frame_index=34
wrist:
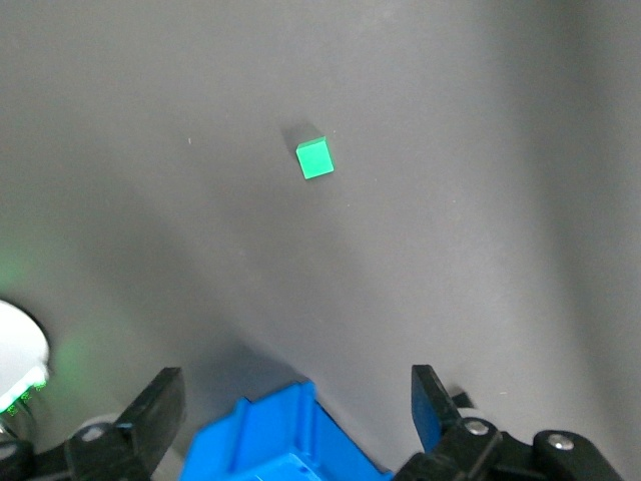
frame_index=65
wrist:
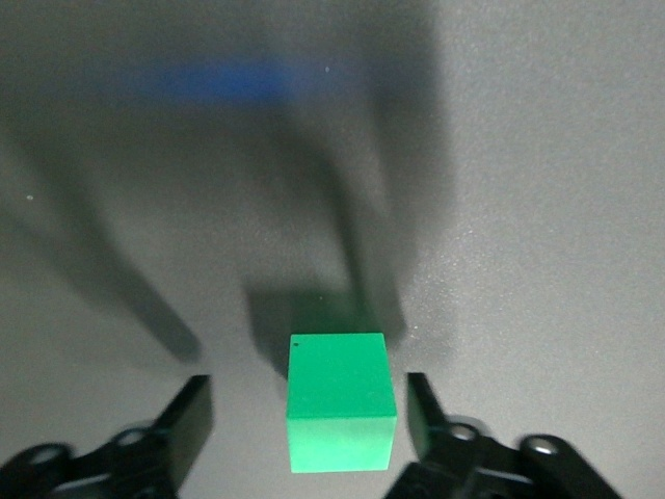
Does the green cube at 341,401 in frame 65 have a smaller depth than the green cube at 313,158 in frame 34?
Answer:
Yes.
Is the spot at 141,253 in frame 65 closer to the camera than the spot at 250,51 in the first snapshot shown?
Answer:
Yes.
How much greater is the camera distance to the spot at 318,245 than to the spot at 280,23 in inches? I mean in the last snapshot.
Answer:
1.3
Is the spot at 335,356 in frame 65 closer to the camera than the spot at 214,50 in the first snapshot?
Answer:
Yes.
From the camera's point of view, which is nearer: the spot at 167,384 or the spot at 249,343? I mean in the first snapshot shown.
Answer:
spot at 167,384
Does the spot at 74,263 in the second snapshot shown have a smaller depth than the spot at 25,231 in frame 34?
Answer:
Yes.
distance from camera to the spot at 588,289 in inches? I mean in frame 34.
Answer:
21.5
